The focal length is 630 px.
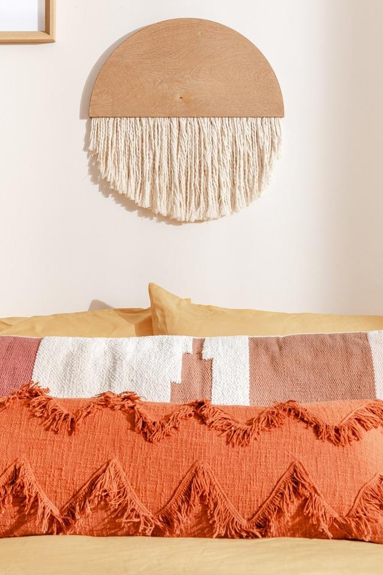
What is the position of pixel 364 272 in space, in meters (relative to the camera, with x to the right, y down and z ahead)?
(0.44, -0.04, 1.62)

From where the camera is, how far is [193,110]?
157cm

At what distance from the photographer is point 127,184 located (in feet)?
5.24

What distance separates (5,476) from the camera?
930 millimetres

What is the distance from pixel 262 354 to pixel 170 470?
1.05 feet

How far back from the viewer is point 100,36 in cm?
159

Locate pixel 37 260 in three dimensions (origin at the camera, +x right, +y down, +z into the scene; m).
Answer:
(-0.40, -0.07, 1.64)

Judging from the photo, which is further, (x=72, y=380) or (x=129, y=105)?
(x=129, y=105)

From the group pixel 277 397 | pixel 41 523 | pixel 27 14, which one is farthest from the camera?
pixel 27 14

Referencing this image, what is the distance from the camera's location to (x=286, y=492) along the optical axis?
2.98ft

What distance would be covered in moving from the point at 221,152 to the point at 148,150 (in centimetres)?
18

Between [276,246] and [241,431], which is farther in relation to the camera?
[276,246]

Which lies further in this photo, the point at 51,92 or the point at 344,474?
the point at 51,92

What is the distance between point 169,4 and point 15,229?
691mm

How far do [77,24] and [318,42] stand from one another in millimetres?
610

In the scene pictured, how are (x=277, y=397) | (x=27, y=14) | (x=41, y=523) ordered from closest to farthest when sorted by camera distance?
(x=41, y=523) → (x=277, y=397) → (x=27, y=14)

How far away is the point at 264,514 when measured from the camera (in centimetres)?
91

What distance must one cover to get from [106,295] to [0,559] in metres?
0.89

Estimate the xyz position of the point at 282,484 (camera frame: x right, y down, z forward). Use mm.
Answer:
(131, 283, 915)

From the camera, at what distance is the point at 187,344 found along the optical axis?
1.19m

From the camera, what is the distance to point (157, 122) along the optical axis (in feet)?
5.18

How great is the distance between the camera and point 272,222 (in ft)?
5.30

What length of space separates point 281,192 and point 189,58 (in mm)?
404
